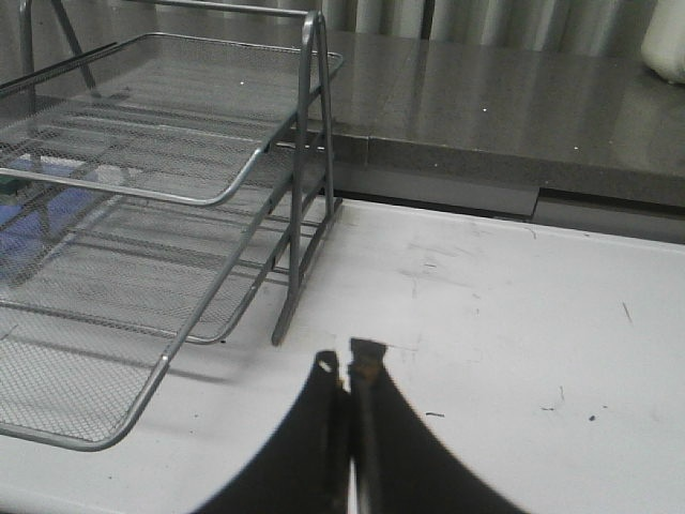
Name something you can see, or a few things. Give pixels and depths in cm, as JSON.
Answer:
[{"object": "rack", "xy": [219, 195], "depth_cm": 38.5}]

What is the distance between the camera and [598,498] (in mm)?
378

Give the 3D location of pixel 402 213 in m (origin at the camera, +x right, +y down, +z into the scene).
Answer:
(0.085, -0.042, 0.706)

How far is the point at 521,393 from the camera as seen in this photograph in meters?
0.456

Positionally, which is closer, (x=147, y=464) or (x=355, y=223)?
(x=147, y=464)

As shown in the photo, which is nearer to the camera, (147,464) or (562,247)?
(147,464)

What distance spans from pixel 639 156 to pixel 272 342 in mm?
511

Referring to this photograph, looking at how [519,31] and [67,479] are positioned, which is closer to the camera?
[67,479]

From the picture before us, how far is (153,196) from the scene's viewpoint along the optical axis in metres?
0.391

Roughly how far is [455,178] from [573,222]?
163 mm

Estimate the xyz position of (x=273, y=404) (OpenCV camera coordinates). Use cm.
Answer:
(-5.4, 13.0, 43.1)

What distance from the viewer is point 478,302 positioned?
21.93 inches

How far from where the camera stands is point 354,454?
0.095m

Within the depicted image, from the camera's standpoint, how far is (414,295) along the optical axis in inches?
22.13

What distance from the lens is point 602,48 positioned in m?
1.164

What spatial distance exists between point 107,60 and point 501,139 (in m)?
0.485

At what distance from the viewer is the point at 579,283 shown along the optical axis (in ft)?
1.952

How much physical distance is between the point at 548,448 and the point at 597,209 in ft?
1.213
